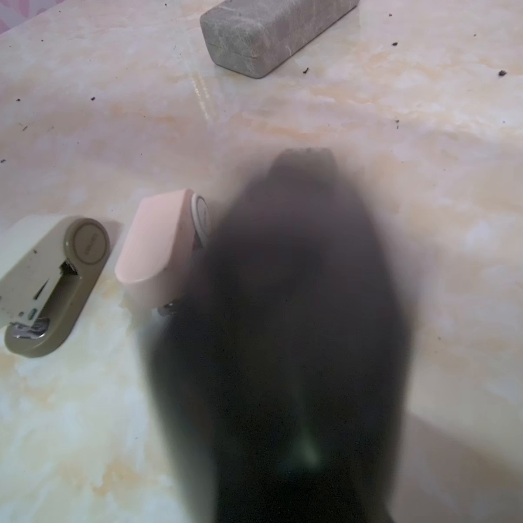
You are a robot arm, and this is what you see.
hand move to the grey speckled block: left by 1.3 in, up by 5.2 in, forward by 8.3 in
the beige stapler at [28, 284] left/right from fingers: left by 4.7 in
depth reading for the beige stapler at [28, 284]: 5.0 in
